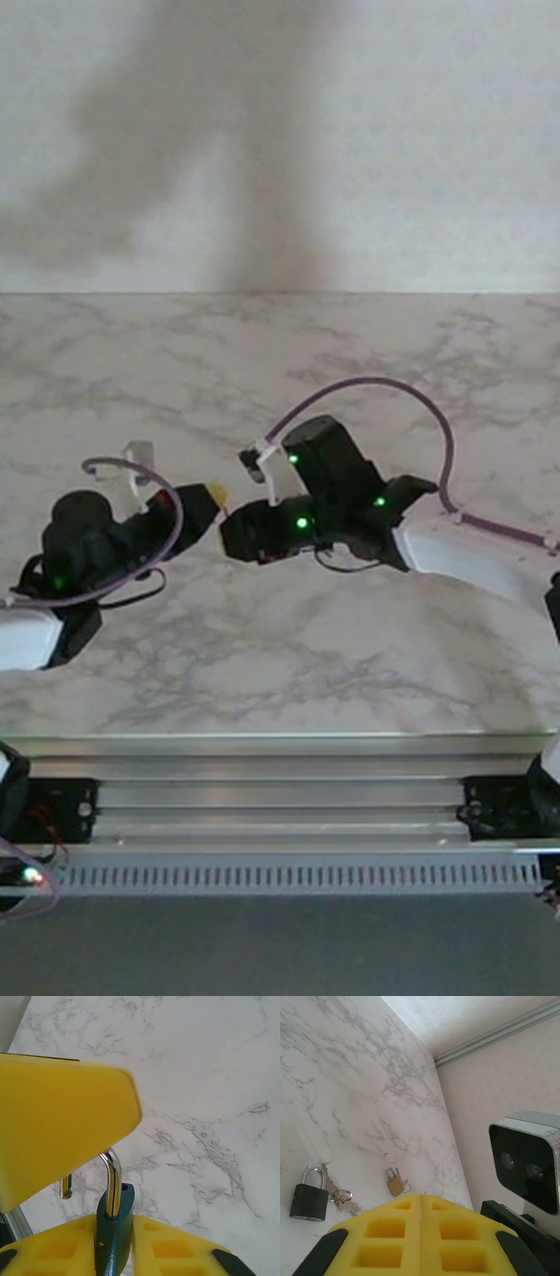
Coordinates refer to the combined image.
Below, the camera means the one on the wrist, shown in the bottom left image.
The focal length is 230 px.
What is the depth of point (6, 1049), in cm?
53.7
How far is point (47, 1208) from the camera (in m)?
0.308
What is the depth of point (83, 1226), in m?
0.079
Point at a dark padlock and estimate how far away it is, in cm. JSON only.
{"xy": [115, 1220], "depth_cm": 7.8}
